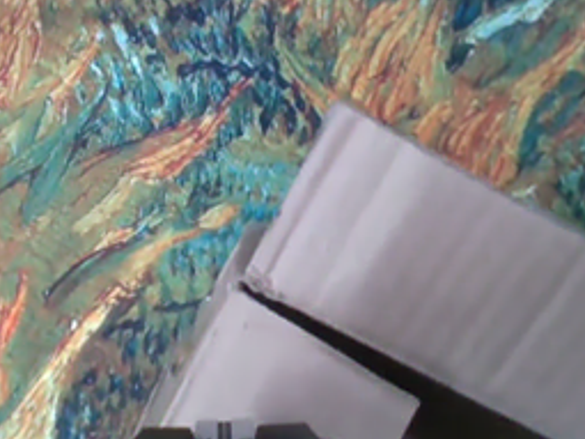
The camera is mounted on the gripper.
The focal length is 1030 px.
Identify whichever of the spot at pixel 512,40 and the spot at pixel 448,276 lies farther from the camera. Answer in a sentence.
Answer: Between the spot at pixel 512,40 and the spot at pixel 448,276, the object deeper in the scene is the spot at pixel 512,40.
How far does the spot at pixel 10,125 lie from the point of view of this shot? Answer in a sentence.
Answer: By my estimate, the spot at pixel 10,125 is 0.405 metres from the camera.
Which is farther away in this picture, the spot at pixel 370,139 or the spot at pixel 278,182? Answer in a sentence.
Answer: Of the spot at pixel 370,139 and the spot at pixel 278,182, the more remote from the camera is the spot at pixel 278,182.
